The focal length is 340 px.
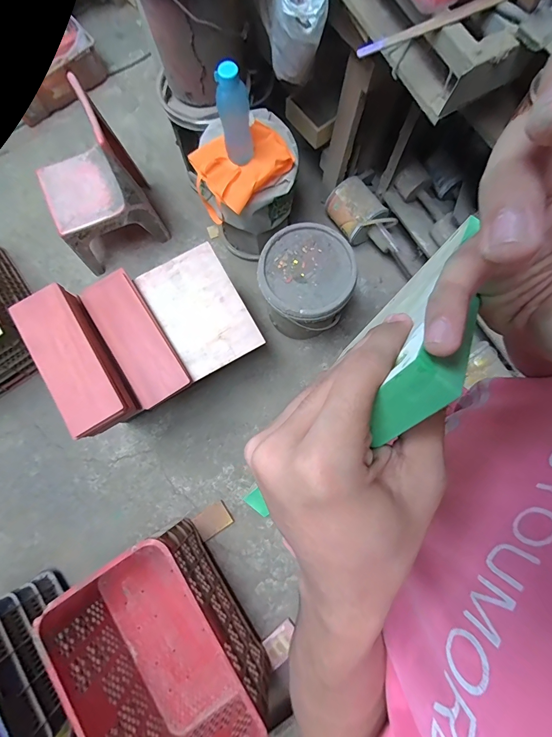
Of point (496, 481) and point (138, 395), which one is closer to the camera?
point (496, 481)

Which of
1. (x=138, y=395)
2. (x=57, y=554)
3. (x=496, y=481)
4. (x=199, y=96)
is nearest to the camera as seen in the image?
(x=496, y=481)

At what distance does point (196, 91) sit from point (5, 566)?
5.954ft

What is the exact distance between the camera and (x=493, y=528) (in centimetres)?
19.9

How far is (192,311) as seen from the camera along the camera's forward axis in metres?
1.150

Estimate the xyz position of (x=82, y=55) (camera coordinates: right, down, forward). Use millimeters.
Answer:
(-881, -1418, 1566)

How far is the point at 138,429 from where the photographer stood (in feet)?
4.484

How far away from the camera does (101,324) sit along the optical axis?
1050 millimetres

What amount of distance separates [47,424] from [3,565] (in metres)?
0.531

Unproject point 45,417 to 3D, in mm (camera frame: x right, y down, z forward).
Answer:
(-924, 196, 1383)

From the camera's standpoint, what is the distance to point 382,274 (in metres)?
1.490

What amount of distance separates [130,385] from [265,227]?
2.438 ft

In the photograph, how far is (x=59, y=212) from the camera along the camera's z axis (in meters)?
1.253

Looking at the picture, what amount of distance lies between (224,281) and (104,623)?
123.9 centimetres

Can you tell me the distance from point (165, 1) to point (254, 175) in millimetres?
447

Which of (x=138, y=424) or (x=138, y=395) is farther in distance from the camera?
(x=138, y=424)

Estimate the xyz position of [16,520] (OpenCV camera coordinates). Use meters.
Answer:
(-0.996, 0.583, 1.326)

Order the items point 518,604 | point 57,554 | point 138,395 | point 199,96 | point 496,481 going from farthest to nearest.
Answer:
point 57,554 > point 199,96 > point 138,395 > point 496,481 > point 518,604

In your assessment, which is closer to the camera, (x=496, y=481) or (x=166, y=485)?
(x=496, y=481)

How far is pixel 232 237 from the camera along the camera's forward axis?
4.888ft

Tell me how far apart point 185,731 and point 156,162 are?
2.232 metres

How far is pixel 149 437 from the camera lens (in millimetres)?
1365

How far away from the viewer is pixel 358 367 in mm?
130
